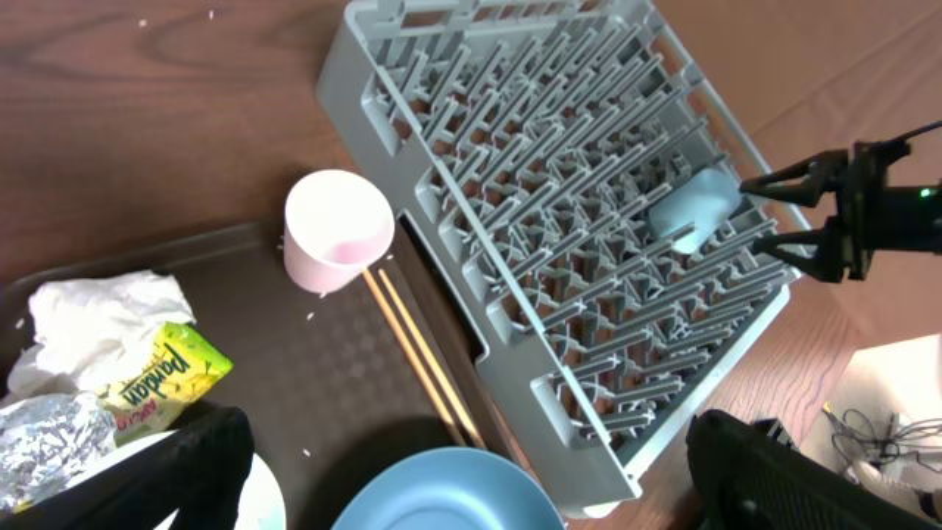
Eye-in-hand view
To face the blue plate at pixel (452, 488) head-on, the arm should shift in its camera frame down.
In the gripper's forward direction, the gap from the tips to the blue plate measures 182 millimetres.
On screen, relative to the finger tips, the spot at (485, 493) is lower.
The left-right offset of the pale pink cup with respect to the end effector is 104 millimetres to the left.
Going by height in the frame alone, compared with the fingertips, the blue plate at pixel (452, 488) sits lower.
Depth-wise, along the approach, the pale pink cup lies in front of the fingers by 276 millimetres.
